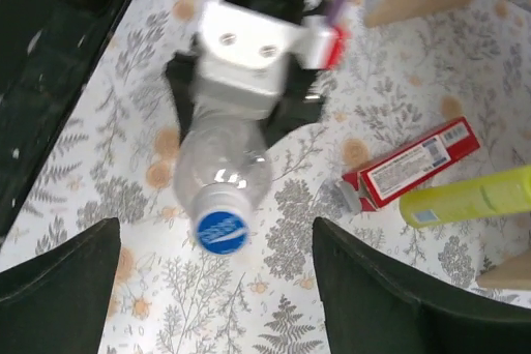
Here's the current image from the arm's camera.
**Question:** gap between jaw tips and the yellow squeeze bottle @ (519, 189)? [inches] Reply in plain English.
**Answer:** The distance separating the yellow squeeze bottle from the fingertips is 14.2 in.

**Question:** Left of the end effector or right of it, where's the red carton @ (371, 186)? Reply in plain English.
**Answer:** Relative to the gripper, the red carton is on the right.

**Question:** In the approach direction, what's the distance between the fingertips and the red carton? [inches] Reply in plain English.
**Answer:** Only counting the approach direction, the red carton is forward of the fingertip plane by 8.5 in.

